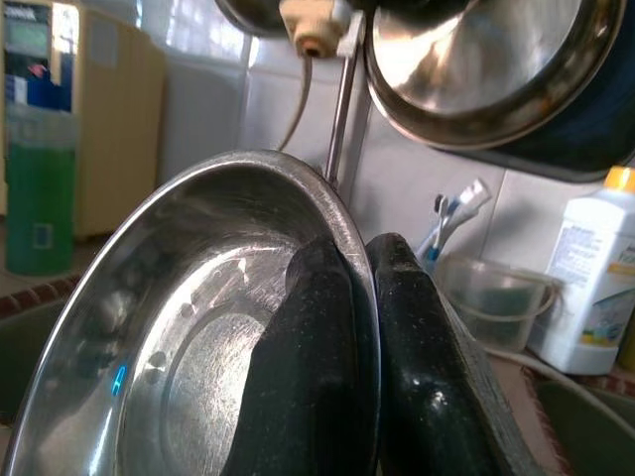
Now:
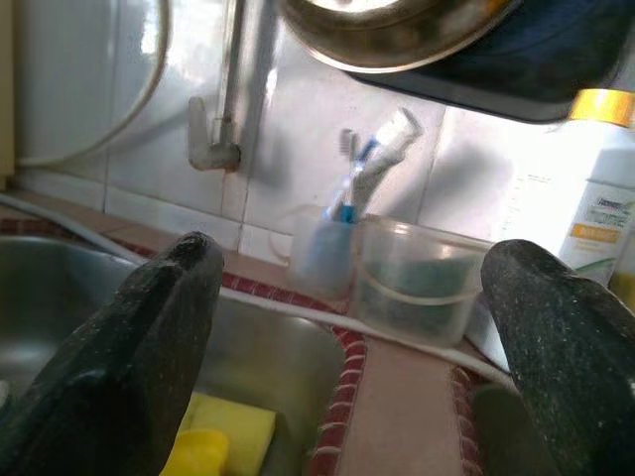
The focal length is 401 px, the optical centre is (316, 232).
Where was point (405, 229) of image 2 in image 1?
[482, 266]
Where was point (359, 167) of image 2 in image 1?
[446, 220]
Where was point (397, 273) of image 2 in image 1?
[479, 298]
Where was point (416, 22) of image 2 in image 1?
[488, 119]
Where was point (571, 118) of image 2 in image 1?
[603, 186]
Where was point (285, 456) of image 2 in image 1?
hidden
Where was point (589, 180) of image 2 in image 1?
[618, 235]
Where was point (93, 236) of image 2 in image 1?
hidden
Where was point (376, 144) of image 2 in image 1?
[459, 203]
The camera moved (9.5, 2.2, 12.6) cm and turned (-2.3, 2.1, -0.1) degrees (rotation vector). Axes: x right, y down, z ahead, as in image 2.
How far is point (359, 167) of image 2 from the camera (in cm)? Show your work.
Same point in image 1: (446, 220)
Lens distortion: small
Corrected for the turn = (446, 220) rotated by (2.3, -2.1, 0.1) degrees = (430, 204)
Disparity in x = 430 - 359 = 71 px
Pixels from centre = 430 - 316 = 114 px
Depth = (focal length * move right - pixels from centre * move ahead) / disparity = (401 * 9.5 - 114 * 12.6) / 71 = (3809.5 - 1436.4) / 71 = 2373.1 / 71 = 33.4 cm
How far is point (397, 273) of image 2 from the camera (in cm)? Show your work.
Same point in image 1: (479, 298)
Lens distortion: small
Corrected for the turn = (479, 298) rotated by (2.3, -2.1, 0.1) degrees = (461, 281)
Disparity in x = 461 - 397 = 64 px
Pixels from centre = 461 - 316 = 145 px
Depth = (focal length * move right - pixels from centre * move ahead) / disparity = (401 * 9.5 - 145 * 12.6) / 64 = (3809.5 - 1827) / 64 = 1982.5 / 64 = 31.0 cm
